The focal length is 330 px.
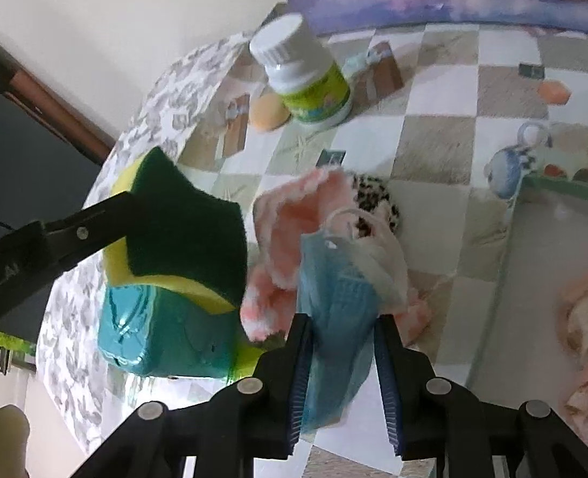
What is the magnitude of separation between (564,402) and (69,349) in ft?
1.862

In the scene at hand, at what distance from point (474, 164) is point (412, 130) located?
0.203ft

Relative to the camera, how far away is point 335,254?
0.115 metres

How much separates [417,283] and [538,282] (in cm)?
7.9

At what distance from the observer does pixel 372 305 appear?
0.383ft

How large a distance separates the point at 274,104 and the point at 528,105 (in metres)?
0.244

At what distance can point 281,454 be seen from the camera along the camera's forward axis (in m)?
0.068

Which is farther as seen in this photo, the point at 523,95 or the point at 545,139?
the point at 523,95

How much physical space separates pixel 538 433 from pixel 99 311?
0.456m

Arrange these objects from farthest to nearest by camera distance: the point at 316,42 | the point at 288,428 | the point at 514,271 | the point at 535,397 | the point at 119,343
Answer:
the point at 316,42 → the point at 119,343 → the point at 514,271 → the point at 535,397 → the point at 288,428

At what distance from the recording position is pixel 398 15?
30.0 centimetres

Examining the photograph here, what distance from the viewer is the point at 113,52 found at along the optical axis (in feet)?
2.272

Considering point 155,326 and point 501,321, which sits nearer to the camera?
point 501,321

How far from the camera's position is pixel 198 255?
0.556 feet

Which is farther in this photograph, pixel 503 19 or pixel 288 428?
pixel 503 19

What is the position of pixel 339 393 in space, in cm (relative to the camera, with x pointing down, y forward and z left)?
(6.4, 12.7, -1.7)

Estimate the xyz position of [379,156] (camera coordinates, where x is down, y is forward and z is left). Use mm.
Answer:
(-67, 254, -68)

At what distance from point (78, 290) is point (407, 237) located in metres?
0.475

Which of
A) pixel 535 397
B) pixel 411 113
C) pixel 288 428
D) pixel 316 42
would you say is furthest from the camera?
pixel 411 113

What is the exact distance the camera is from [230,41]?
506mm

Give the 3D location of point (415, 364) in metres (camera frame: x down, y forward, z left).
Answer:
(0.036, 0.086, -0.034)

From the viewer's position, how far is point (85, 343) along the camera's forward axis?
37.2 cm

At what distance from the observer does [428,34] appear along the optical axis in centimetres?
28.5
